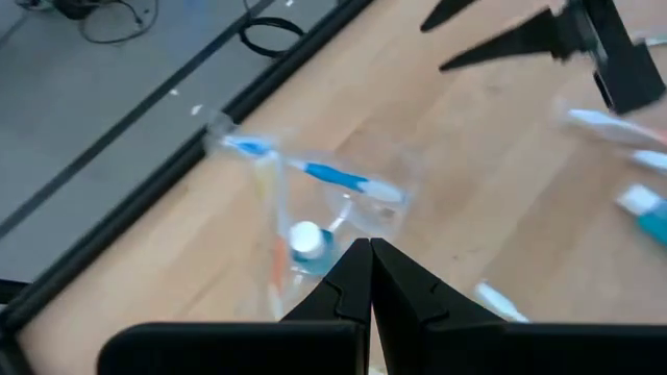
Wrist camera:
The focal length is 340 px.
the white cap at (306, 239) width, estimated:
1 inch
